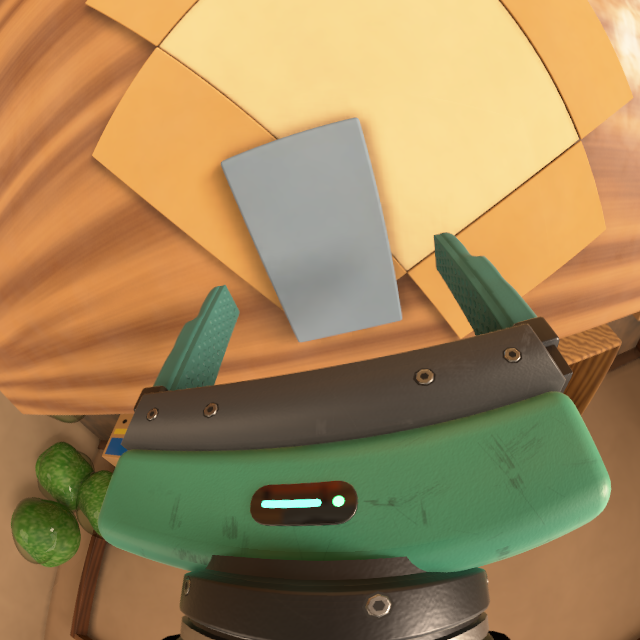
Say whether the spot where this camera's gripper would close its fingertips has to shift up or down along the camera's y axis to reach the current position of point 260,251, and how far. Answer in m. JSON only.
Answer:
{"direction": "up", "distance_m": 0.019}

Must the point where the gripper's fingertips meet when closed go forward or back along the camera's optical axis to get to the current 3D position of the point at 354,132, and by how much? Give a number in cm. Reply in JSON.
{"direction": "back", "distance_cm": 1.8}

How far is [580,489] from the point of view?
2.8cm

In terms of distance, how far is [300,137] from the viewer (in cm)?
13.5

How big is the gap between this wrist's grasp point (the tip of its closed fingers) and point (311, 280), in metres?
0.04

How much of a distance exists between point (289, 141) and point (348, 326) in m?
0.13

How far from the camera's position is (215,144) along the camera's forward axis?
142 millimetres

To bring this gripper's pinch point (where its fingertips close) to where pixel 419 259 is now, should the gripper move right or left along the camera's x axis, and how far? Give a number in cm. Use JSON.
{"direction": "right", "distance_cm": 6.2}

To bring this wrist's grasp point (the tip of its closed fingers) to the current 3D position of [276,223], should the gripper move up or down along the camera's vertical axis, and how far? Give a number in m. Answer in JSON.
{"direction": "up", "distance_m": 0.033}

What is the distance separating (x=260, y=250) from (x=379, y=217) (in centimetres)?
7.5

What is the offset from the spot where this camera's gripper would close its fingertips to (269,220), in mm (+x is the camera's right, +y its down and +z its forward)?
(-35, -35, 14)

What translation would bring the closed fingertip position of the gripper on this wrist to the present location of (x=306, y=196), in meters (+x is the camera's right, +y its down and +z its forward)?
(-0.013, -0.046, 0.005)

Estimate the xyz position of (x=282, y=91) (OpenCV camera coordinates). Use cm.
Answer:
(-2.0, -12.4, 12.6)

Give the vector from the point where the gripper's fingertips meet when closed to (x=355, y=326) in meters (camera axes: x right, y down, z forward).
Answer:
(0.021, 0.028, 0.062)

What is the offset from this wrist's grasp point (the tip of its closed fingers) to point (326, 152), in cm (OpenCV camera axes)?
(-0.2, -6.6, -1.1)

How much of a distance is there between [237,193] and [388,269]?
10.4cm

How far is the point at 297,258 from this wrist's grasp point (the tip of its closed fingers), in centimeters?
3.8

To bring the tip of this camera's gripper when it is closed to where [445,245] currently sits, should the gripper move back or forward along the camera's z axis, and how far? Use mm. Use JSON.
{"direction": "back", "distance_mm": 27}

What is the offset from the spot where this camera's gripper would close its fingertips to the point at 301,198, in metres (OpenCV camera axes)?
(-0.015, -0.045, 0.006)

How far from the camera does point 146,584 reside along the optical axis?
3.341ft
